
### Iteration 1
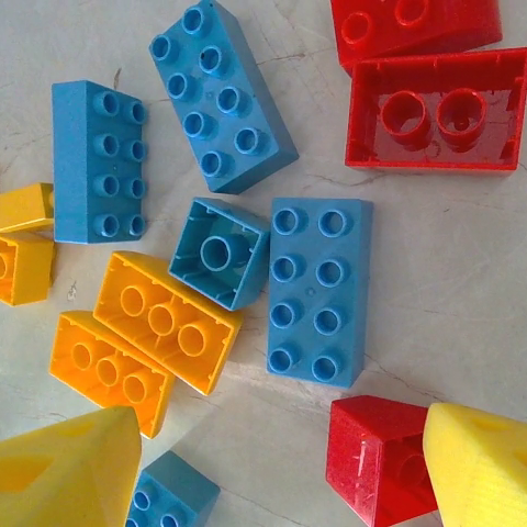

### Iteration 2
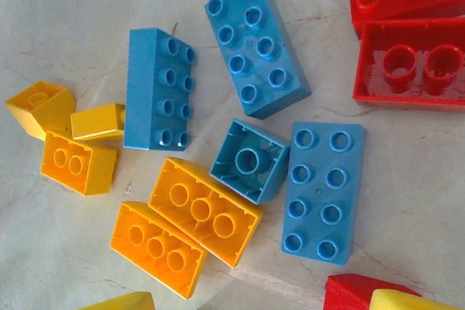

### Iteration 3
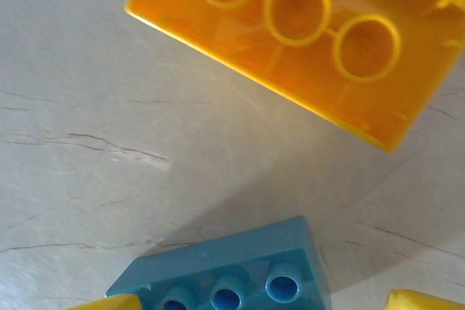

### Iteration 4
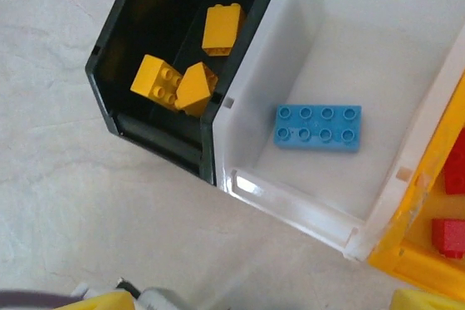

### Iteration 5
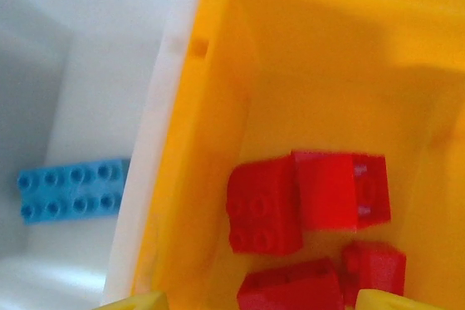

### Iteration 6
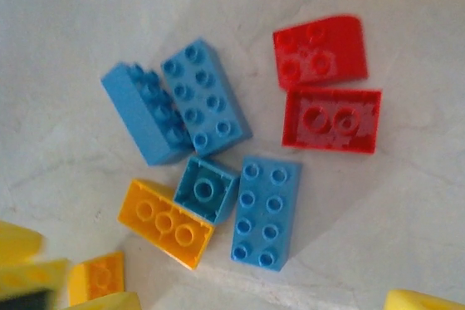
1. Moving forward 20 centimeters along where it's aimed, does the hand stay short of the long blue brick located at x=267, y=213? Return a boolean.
false
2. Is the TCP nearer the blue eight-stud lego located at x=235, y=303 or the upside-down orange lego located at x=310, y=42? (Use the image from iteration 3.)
the blue eight-stud lego
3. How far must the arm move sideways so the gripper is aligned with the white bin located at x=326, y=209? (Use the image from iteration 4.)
4.6 centimeters to the right
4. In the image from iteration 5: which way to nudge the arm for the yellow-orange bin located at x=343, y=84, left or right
right
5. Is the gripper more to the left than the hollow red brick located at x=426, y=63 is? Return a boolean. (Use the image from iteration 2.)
true
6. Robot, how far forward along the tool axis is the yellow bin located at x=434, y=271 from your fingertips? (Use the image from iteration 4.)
8.3 centimeters
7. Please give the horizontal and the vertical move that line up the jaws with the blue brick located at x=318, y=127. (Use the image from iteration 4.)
4.4 centimeters to the right, 0.3 centimeters up
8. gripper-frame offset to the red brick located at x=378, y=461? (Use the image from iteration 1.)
3.1 centimeters to the right, 4.1 centimeters down, 2.5 centimeters forward
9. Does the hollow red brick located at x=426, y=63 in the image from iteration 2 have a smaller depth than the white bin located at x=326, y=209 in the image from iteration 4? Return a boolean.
true
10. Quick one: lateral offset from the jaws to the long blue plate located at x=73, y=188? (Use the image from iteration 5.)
10.1 centimeters to the left
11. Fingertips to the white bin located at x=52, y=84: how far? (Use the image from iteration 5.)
18.6 centimeters
